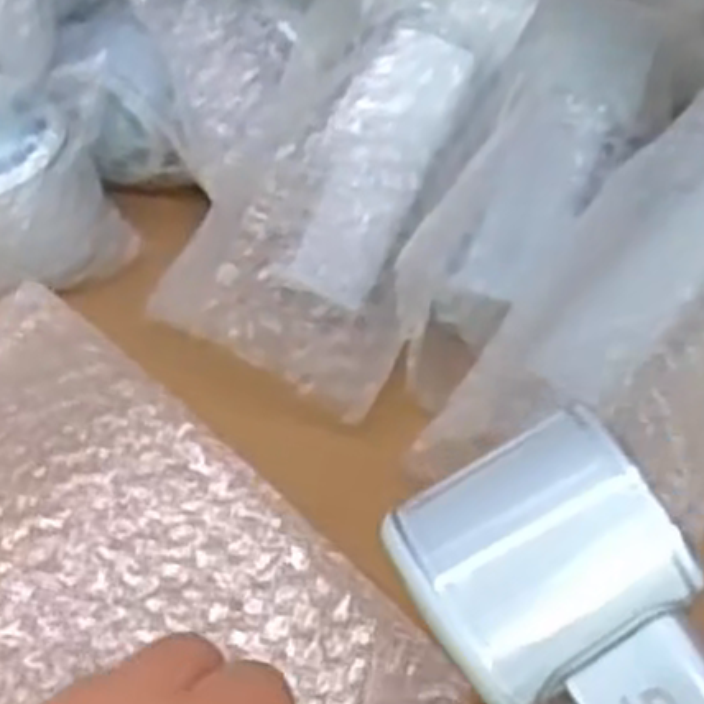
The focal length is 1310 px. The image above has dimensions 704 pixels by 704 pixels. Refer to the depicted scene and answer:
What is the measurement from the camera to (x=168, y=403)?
0.425m

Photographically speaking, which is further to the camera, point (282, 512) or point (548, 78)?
point (548, 78)

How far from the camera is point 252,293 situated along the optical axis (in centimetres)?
42.7

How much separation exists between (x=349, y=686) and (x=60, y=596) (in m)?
0.094

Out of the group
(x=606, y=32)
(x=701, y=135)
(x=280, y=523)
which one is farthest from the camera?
(x=606, y=32)

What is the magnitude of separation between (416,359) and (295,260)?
0.172 feet

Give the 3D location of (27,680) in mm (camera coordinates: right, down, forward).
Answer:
(-98, 98, 385)

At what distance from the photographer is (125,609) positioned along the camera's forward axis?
0.395 meters

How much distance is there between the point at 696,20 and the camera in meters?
0.517

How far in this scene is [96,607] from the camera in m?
0.395

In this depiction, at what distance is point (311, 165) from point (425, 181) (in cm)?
4.5

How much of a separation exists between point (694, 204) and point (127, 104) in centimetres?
21.5

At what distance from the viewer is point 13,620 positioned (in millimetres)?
392

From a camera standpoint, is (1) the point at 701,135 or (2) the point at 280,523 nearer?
(2) the point at 280,523

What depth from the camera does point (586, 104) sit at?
1.614ft

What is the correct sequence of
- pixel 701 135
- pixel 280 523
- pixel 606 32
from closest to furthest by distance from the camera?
pixel 280 523
pixel 701 135
pixel 606 32

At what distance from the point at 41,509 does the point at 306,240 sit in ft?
0.399

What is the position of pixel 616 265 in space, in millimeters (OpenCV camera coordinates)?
(86, -28, 430)

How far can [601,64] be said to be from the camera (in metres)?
0.495

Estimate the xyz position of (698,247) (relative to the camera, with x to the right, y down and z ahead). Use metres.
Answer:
(0.109, -0.033, 0.417)

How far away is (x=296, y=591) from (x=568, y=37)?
23.5 centimetres

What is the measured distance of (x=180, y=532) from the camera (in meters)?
0.405

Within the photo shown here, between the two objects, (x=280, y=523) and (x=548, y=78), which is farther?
(x=548, y=78)
